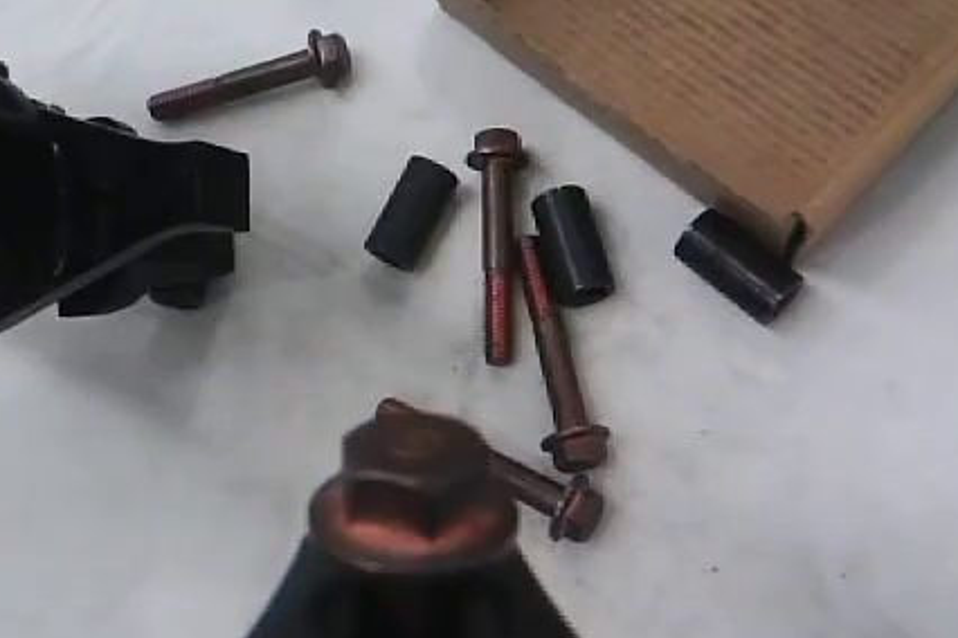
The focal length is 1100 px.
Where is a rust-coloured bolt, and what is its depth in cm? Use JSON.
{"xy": [495, 156], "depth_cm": 34.6}
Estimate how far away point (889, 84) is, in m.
0.333
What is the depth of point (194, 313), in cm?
37.0
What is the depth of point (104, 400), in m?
0.369
